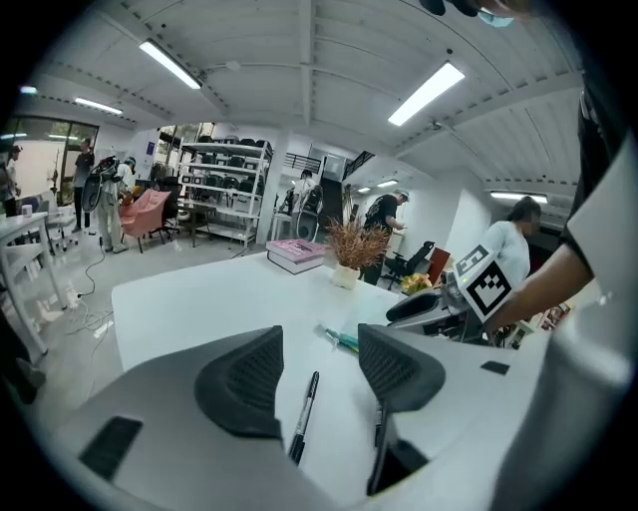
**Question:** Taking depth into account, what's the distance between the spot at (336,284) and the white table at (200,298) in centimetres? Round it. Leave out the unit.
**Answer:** 42

